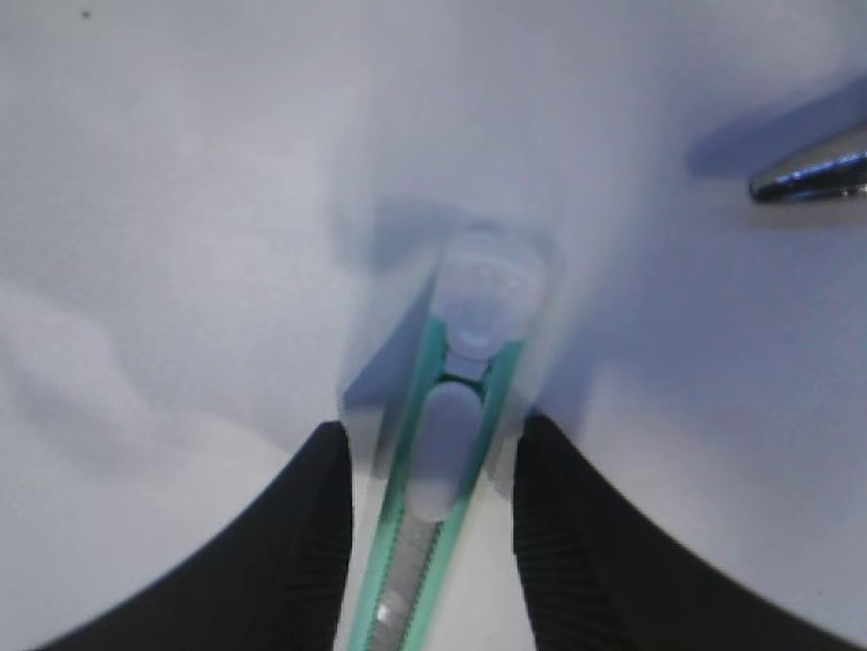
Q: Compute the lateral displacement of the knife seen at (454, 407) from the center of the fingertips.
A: 0.004m to the right.
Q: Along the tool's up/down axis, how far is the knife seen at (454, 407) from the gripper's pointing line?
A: 0.014m up.
